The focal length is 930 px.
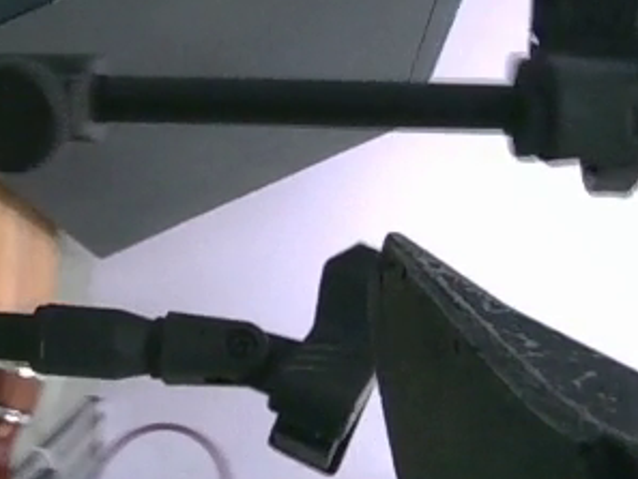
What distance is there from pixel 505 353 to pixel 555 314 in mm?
865

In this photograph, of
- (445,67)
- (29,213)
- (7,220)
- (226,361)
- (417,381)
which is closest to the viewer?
(417,381)

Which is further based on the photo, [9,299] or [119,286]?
[119,286]

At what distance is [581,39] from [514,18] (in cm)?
75.9

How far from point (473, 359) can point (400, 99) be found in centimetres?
9.6

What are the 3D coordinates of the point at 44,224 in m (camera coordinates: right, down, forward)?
(-0.199, -0.010, 0.655)

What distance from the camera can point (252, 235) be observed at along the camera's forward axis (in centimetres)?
92.8

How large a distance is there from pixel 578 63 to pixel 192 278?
772mm

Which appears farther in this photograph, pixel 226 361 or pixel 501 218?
pixel 501 218

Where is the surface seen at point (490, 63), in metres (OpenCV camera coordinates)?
(0.165, -0.173, 0.924)

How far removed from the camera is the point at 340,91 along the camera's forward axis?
0.618 ft

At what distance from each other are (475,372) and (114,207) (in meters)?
0.572

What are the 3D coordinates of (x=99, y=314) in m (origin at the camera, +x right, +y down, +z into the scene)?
(-0.076, 0.026, 0.318)

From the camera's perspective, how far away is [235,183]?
726mm

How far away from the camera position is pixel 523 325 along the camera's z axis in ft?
0.354

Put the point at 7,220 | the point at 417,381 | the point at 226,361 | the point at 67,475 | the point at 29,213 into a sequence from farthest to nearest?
1. the point at 67,475
2. the point at 29,213
3. the point at 7,220
4. the point at 226,361
5. the point at 417,381

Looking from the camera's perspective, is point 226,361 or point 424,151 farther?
point 424,151

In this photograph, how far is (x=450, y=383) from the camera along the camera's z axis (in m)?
0.110

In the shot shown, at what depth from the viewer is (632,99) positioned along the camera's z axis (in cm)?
18.1

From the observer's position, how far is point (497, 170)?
930mm

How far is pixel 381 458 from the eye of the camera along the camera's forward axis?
944 mm

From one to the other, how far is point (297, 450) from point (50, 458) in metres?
0.508

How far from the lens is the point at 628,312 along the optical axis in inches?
36.87
